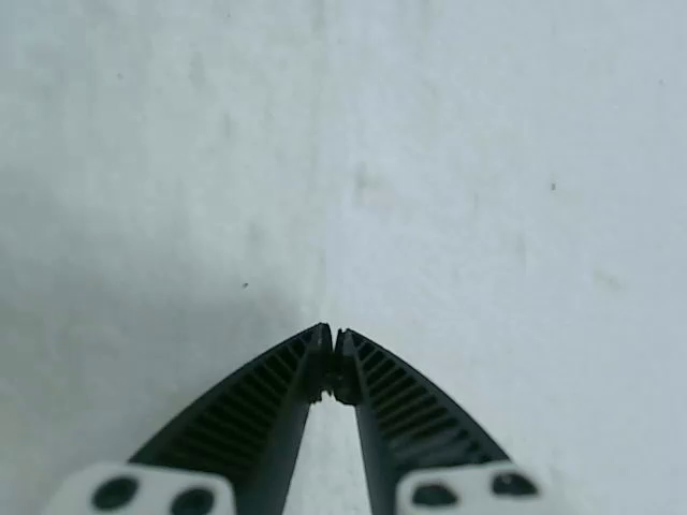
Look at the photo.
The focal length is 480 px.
which is nearer, point x=438, y=275 or point x=127, y=445
Answer in a sentence.
Answer:
Point x=127, y=445 is closest.
Looking at this photo, would you say point x=578, y=240 is nearer to the camera than point x=421, y=285?
Answer:
no
Give me the depth of point x=541, y=71. I need it in mm. Tell me briefly.
Answer:
Depth: 180 millimetres.
How far away from the viewer does point x=557, y=383 sit, in mm? Tell me briefly.
Answer:
Close to 178 millimetres.
